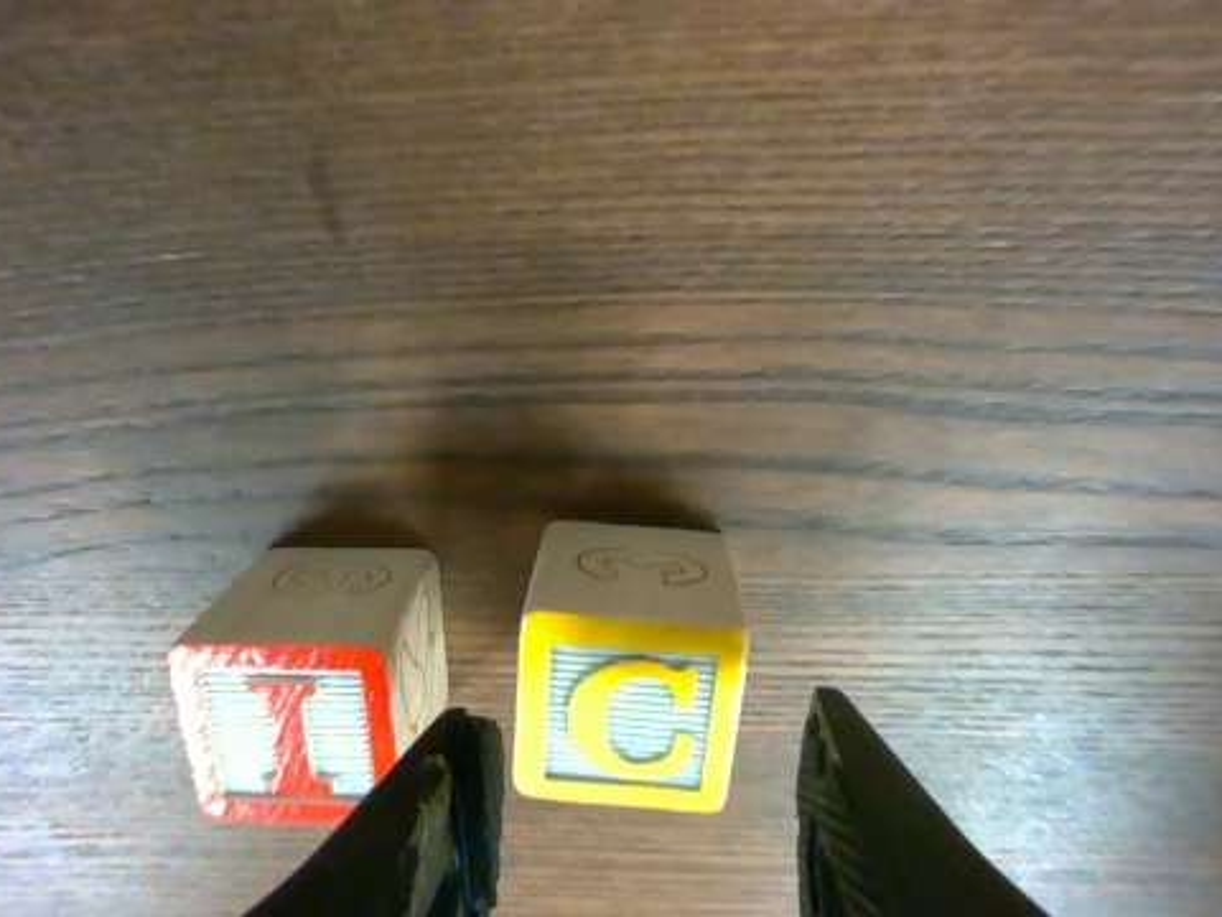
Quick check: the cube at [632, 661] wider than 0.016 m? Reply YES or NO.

YES

